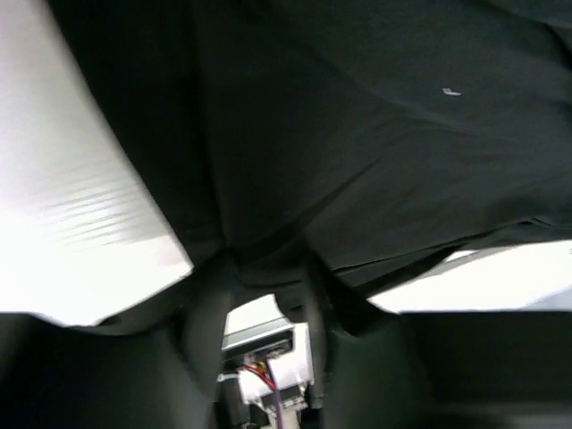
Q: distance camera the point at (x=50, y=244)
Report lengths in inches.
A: Around 5.5 inches.
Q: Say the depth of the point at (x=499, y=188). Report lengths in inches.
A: Around 6.6 inches.
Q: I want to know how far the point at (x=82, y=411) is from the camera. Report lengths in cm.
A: Around 4.1 centimetres.
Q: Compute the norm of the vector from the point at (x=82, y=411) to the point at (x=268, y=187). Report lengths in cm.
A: Around 9.1 centimetres.
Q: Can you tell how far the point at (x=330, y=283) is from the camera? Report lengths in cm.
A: Around 10.3 centimetres.
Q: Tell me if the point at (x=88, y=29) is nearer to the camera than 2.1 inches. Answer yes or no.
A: No.
